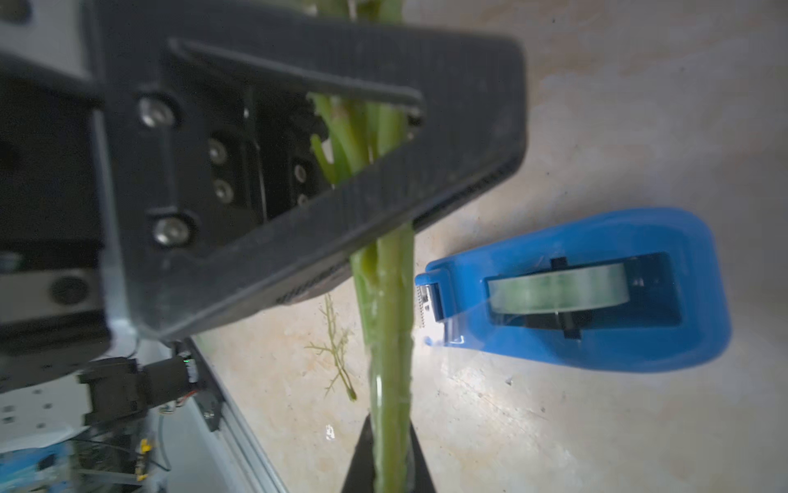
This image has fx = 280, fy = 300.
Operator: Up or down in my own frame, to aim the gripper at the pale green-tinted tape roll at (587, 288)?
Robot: up
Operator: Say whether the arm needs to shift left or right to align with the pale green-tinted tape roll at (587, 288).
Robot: right
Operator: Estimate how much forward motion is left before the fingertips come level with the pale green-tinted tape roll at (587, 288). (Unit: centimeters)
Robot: about 2.2 cm
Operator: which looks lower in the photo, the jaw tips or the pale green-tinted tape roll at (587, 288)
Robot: the jaw tips
